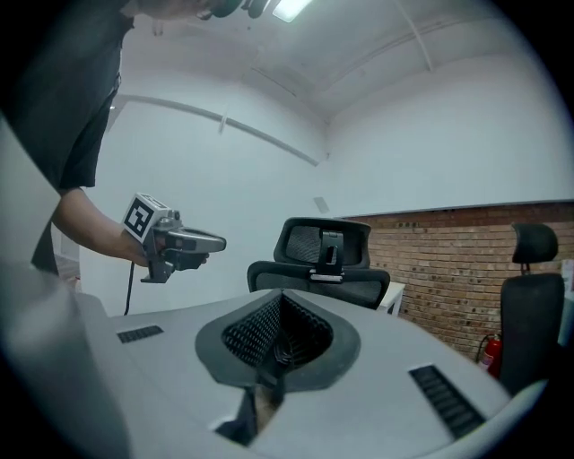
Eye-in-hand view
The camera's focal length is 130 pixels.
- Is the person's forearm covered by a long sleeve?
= No, it's bare.
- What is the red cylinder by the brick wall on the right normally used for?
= Putting out fires
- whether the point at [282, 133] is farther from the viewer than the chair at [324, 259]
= Yes.
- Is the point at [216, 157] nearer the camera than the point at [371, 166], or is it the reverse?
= point at [216, 157]
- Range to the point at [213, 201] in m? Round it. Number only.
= 1.1
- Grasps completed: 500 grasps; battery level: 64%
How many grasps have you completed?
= I have completed 500 grasps.
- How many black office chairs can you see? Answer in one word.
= Two
